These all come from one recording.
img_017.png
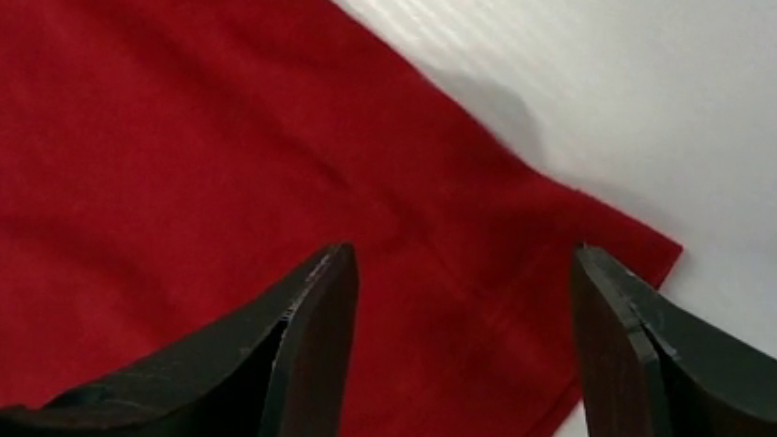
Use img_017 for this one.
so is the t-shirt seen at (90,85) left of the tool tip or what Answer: Yes
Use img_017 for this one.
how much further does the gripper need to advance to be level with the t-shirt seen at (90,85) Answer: 7.5cm forward.
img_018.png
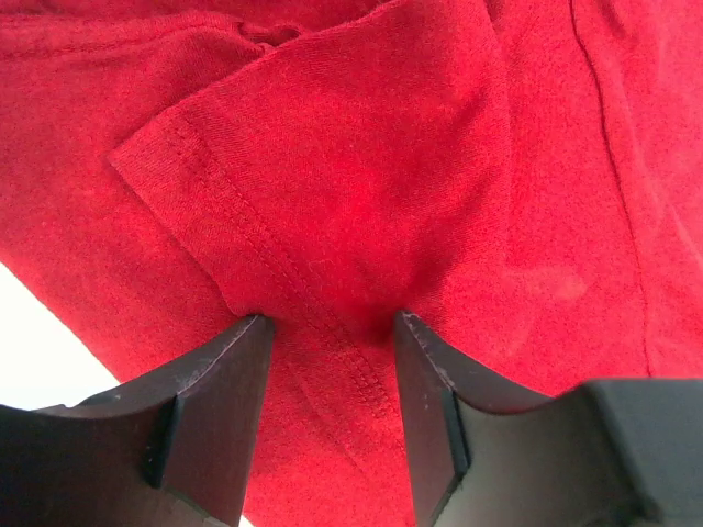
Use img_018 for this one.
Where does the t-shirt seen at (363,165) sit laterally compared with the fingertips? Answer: Probably 1.1cm right.
